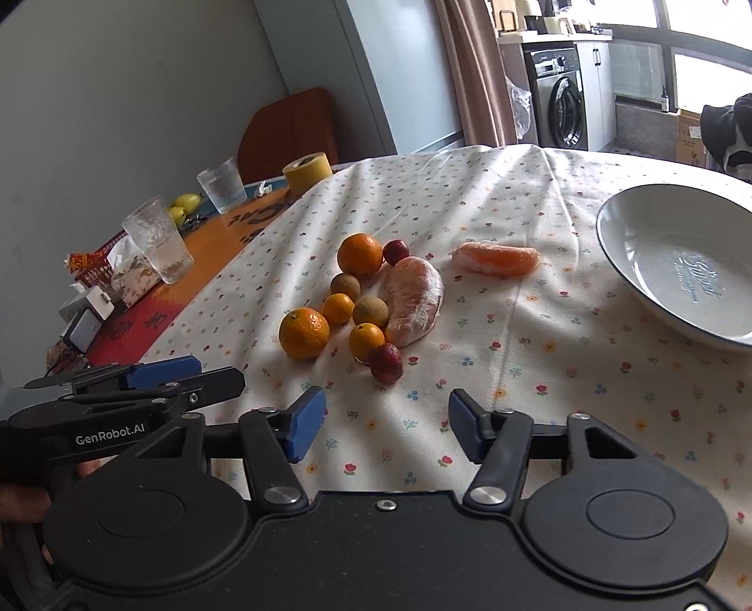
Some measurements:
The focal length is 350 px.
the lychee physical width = 2.2 cm
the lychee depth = 22.0 cm
